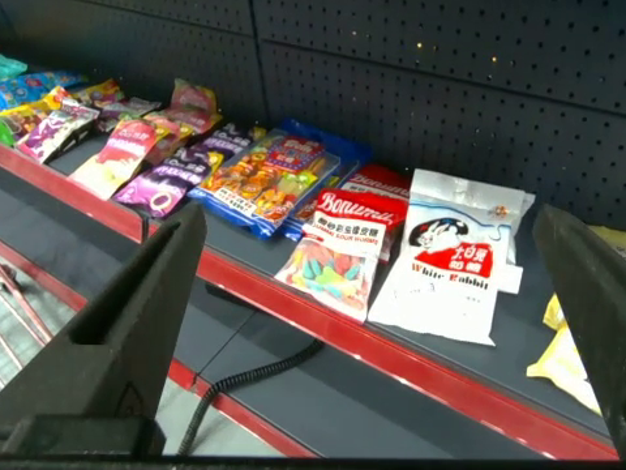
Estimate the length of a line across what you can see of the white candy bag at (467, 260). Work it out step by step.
Real size ≈ 13.5 cm
Opposite edges: (402, 245), (520, 273)
Size in pixels = sqrt((520 - 402)^2 + (273 - 245)^2) = 121 px
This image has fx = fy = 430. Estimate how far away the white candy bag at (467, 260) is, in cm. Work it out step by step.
Depth = focal length * real size / size in pixels = 430 * 13.5 / 121 = 48.0 cm
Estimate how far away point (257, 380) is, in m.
0.860
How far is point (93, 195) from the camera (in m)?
0.666
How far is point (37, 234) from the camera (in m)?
1.167
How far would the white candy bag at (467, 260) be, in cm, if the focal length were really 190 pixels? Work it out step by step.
Depth = focal length * real size / size in pixels = 190 * 13.5 / 121 = 21.2 cm
